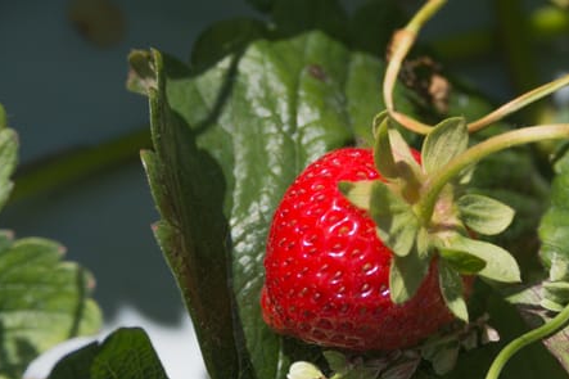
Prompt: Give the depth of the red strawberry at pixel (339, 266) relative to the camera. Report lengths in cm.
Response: About 27.1 centimeters.

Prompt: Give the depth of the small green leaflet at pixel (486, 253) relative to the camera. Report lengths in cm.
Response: About 27.0 centimeters.

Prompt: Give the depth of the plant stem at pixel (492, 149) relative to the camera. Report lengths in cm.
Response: About 26.5 centimeters.

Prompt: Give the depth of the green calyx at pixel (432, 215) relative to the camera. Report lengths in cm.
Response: About 26.8 centimeters.

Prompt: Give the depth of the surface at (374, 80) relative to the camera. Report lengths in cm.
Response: About 32.8 centimeters.

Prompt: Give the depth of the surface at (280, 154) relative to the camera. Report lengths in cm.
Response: About 31.0 centimeters.

